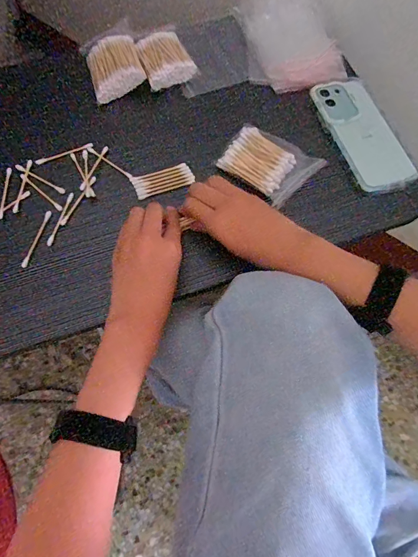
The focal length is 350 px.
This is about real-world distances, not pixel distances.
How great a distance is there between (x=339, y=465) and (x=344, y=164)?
1.062 ft

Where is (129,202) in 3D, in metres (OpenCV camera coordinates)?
(-0.091, -0.087, 0.400)

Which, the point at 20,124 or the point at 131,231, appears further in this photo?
the point at 20,124

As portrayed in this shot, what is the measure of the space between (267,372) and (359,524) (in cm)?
14.3

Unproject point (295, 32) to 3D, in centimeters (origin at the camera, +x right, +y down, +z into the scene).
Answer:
(11.8, -33.6, 48.2)

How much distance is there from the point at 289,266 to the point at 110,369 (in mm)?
190

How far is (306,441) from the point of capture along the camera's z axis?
266 millimetres

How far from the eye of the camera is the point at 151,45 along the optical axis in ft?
1.483

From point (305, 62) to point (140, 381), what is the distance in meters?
0.449

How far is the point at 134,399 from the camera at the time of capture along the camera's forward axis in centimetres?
29.3

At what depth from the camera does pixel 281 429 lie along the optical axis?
0.271 m

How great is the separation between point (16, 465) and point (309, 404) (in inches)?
13.24

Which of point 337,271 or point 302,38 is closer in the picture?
point 337,271

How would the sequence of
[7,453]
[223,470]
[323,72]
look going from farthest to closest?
[323,72] > [7,453] > [223,470]

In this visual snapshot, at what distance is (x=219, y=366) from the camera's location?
1.006 ft

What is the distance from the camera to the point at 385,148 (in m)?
0.427

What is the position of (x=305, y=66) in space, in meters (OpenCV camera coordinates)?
(0.127, -0.278, 0.462)

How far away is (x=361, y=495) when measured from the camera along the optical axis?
0.934 feet

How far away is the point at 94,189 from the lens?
399 mm

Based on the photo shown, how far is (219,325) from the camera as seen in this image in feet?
1.008

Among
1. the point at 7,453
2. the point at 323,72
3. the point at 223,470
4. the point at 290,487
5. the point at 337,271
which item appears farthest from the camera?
the point at 323,72

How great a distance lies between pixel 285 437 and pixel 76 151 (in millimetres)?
380
